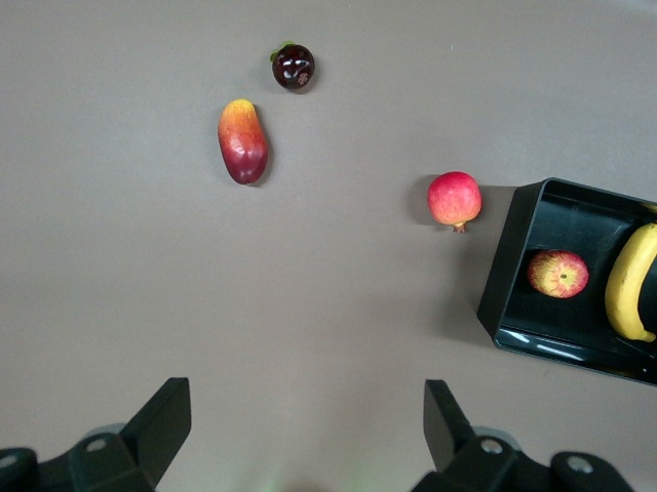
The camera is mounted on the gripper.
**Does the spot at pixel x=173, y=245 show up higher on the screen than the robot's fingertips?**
yes

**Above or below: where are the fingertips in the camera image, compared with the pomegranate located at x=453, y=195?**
below

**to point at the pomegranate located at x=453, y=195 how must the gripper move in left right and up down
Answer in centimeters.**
17.8 centimetres to the right and 10.4 centimetres up

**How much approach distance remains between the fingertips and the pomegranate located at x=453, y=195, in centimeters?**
39.8 centimetres

